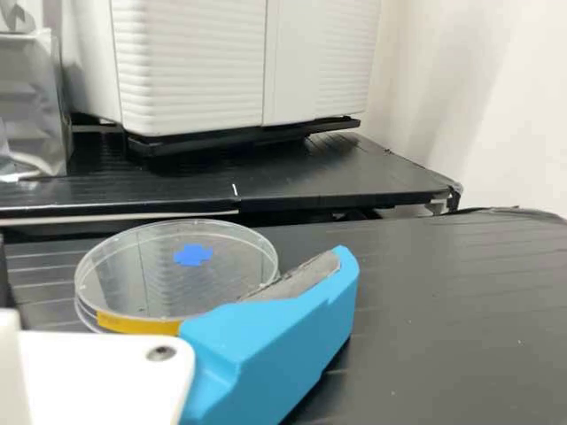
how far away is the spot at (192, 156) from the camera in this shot 16.0 in
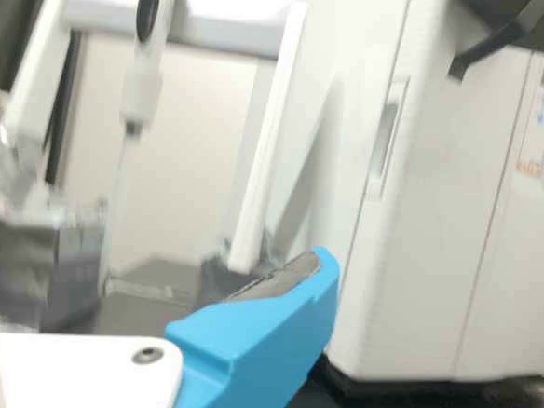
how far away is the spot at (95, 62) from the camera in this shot 52.1 in
